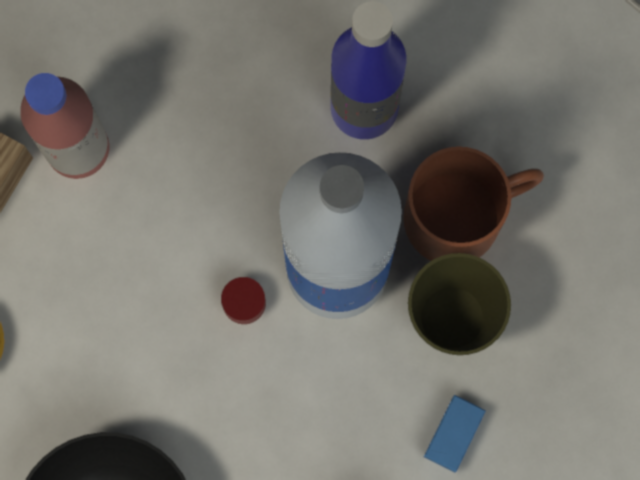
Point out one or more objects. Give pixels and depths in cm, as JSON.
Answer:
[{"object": "cylinder", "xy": [243, 300], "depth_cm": 136.3}, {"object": "mug", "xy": [461, 202], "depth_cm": 139.9}]

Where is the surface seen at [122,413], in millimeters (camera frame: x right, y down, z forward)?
(-167, 147, 1367)

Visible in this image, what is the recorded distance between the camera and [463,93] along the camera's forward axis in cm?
142.2

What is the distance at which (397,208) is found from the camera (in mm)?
1158

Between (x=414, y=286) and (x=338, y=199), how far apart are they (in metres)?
0.241

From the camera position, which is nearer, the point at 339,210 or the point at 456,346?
the point at 339,210

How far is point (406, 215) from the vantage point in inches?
53.54

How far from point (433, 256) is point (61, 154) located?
0.323 metres

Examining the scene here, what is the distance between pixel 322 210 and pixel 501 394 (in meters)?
0.337

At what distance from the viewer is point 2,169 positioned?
1365mm

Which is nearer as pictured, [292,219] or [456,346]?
[292,219]

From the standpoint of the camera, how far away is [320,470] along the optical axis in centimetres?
135.8

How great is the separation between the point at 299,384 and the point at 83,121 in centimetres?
28.9

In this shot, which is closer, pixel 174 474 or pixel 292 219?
pixel 292 219

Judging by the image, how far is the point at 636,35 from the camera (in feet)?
4.700

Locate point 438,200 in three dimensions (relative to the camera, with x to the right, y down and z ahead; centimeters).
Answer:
(10.3, -3.4, 139.9)

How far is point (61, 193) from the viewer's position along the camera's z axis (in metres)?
1.405

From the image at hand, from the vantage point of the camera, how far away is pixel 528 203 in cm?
140.3
